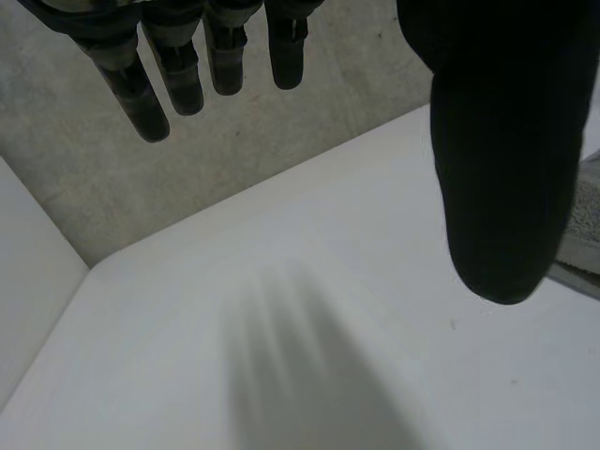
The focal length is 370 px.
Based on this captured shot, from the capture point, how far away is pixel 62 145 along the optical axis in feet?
1.986

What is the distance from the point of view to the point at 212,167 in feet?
2.214

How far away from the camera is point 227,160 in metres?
0.677

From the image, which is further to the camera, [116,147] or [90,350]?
[116,147]

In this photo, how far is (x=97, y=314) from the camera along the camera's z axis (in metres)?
0.498

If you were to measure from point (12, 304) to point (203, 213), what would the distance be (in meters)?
0.310

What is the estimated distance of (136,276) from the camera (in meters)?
0.559

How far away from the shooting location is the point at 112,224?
2.191ft

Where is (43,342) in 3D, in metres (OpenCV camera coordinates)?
(-0.339, 0.151, 0.480)

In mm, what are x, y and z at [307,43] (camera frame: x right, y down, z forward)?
(12, -323, 640)

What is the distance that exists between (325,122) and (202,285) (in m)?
0.394

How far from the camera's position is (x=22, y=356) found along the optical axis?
44.2 centimetres

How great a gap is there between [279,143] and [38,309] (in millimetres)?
460

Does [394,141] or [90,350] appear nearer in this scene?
[90,350]

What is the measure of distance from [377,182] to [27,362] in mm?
509

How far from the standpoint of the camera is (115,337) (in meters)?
0.438

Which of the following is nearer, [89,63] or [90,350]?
[90,350]

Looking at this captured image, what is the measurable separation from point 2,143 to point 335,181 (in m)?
0.536

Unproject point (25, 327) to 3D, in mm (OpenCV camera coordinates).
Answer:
(-352, 128, 467)

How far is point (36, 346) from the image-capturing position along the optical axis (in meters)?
0.466

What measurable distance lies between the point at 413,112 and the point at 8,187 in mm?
709
